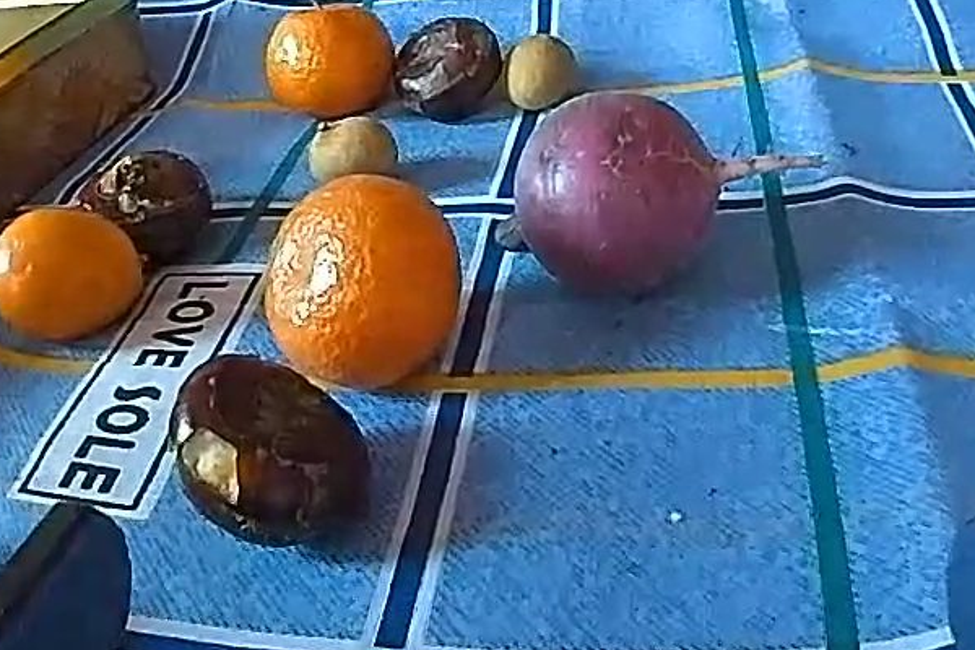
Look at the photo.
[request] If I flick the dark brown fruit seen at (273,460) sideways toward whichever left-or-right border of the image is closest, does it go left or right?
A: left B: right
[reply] A
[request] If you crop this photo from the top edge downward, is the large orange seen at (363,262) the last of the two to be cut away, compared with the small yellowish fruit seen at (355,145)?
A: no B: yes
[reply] B
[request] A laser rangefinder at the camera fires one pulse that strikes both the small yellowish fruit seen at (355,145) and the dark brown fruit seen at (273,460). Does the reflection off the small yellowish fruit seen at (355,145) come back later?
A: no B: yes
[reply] B
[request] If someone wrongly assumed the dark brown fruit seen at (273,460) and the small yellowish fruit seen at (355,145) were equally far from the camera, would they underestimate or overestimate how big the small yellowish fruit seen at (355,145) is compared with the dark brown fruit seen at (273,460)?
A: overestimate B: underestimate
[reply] B
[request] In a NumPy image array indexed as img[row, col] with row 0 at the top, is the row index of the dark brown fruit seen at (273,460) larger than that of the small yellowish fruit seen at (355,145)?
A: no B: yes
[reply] B
